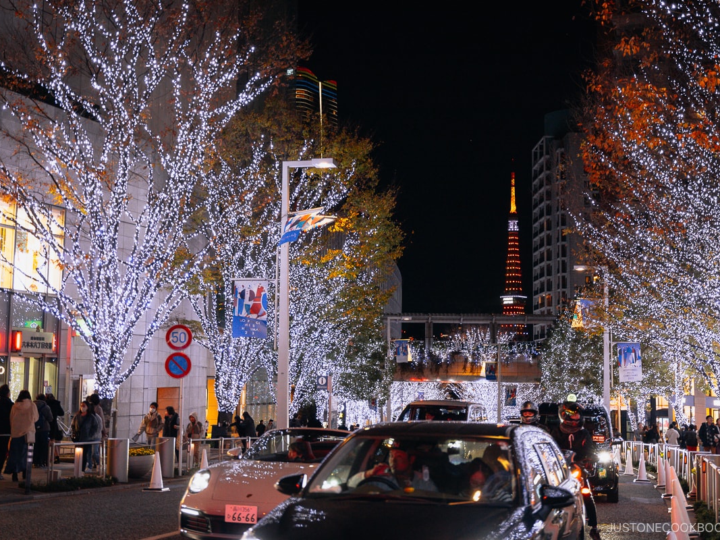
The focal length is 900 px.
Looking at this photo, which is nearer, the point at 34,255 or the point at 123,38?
the point at 123,38

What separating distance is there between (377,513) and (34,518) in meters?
8.77

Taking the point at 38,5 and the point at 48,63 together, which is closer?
the point at 48,63

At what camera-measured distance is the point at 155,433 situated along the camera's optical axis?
75.1 feet

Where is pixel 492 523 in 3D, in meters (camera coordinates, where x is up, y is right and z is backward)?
(-1.48, 0.77, -5.26)

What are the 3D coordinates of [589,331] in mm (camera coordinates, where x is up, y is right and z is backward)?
(-3034, 11396, -44781)

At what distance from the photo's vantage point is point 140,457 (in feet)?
62.8

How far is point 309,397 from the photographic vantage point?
43889mm

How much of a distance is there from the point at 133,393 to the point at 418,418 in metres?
15.7

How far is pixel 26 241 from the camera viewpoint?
1001 inches

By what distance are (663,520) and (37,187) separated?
19428mm

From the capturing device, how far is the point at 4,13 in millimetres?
26011

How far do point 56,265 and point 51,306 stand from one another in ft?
6.81

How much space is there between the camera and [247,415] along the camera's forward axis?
27.7 m

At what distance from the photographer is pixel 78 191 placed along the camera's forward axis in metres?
25.3

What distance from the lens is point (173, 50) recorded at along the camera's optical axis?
70.4ft

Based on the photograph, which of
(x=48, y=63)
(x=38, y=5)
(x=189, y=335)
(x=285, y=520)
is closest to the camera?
(x=285, y=520)

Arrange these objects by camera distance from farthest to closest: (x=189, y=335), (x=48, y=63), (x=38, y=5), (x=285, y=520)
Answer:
(x=38, y=5) → (x=48, y=63) → (x=189, y=335) → (x=285, y=520)

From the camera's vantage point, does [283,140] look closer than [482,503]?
No

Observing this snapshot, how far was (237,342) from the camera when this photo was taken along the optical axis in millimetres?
30899

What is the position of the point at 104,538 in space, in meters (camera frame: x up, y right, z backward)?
(-3.16, -3.00, -10.63)

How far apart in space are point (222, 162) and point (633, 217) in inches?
497

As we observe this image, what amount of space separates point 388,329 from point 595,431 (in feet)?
164
